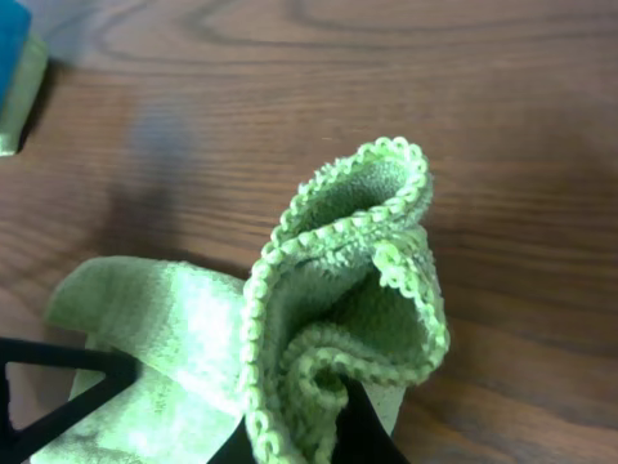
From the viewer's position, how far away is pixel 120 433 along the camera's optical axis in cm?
21.7

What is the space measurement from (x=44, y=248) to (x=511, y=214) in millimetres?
311

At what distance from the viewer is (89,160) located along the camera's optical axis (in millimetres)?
319

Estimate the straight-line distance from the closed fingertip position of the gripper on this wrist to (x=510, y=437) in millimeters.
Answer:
111

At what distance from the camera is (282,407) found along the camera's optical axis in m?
0.067

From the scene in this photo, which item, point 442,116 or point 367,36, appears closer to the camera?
point 442,116

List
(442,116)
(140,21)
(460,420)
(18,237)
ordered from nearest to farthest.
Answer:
1. (460,420)
2. (442,116)
3. (18,237)
4. (140,21)

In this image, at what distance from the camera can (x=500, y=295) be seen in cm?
17.7

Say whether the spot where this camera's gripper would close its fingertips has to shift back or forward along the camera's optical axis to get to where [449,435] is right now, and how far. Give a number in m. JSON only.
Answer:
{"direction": "forward", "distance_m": 0.073}

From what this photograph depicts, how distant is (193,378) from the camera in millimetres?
205

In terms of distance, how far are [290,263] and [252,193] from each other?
169 millimetres

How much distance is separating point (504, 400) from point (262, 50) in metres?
0.251

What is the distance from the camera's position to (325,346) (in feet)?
0.289

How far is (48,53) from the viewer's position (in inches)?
15.46

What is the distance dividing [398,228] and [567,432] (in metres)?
0.126

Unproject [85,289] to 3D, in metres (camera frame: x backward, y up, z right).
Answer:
(-0.249, -0.034, -0.134)

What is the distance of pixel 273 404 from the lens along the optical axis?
6.7 cm

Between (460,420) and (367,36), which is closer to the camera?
(460,420)

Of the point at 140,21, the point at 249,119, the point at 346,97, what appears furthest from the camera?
the point at 140,21

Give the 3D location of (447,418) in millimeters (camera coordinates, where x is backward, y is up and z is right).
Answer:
(-170, -76, 56)

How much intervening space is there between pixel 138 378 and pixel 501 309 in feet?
0.612

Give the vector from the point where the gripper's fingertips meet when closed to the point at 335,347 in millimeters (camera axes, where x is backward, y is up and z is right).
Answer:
(7, 10, 6)

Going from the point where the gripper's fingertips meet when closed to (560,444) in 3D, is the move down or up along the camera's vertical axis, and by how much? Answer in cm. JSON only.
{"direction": "down", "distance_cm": 4.4}

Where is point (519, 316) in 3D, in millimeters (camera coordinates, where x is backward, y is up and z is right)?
(-172, -35, 87)

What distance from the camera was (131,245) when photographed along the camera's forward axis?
0.272 metres

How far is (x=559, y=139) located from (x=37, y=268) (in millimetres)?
337

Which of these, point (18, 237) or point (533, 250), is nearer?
point (533, 250)
